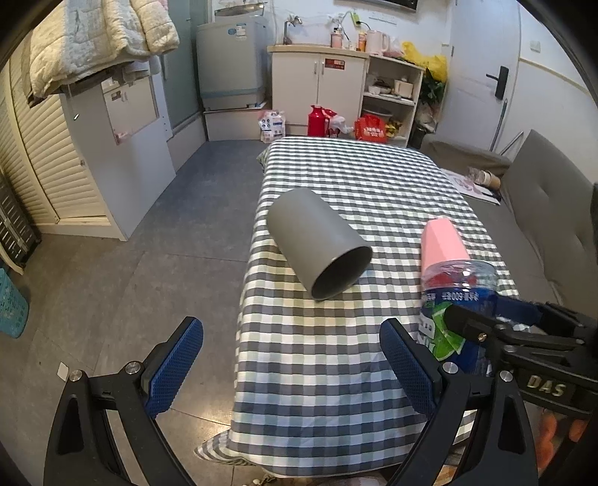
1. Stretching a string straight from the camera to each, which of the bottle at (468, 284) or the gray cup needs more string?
the gray cup
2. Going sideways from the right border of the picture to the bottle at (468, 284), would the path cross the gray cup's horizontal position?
no
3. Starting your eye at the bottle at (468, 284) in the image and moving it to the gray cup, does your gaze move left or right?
left
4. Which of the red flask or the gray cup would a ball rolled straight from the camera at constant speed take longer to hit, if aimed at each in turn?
the red flask
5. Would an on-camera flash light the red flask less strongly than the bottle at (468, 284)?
yes
